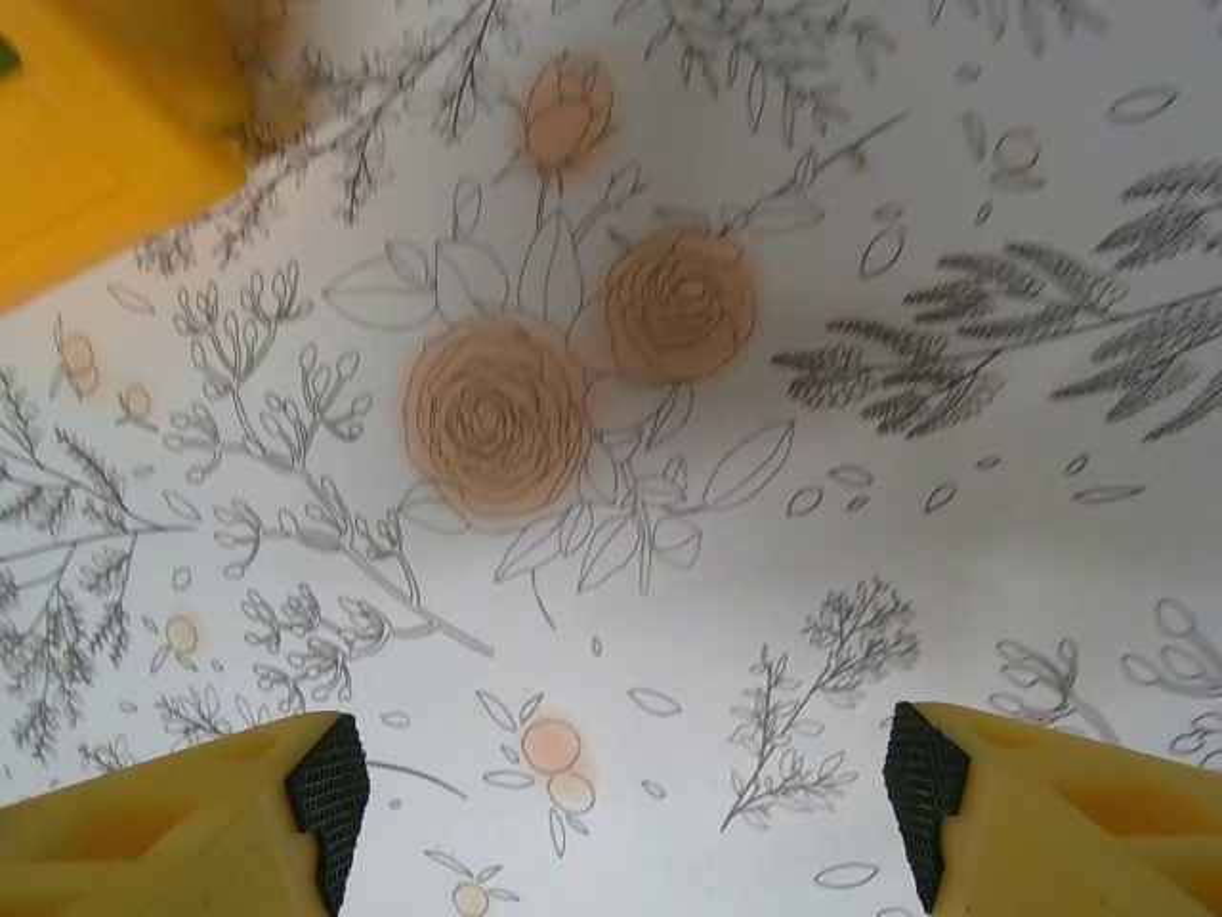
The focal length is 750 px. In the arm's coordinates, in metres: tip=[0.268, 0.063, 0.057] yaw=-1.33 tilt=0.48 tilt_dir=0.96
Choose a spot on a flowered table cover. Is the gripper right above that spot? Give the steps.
Flowered table cover: pixel (652, 390)
Where the gripper would land: (701, 633)
Offset right in the image ≈ -0.009 m
Offset up in the image ≈ 0.043 m
Image right, in the arm's axes = (cos(yaw), sin(yaw)) = (cos(-1.33), sin(-1.33)) = (0.238, -0.971)
Image up, in the arm's axes = (-sin(yaw), cos(yaw)) = (0.971, 0.238)
Move = offset right × image right + offset up × image up = -0.009 × (0.238, -0.971) + 0.043 × (0.971, 0.238) = (0.040, 0.019) m
Goal = tip + move = (0.268, 0.063) + (0.040, 0.019) = (0.308, 0.082) m
Distance to move = √(0.040² + 0.019²) = 0.044 m
Lined up (within 0.02 m)? 0.044 ≥ 0.02, so no
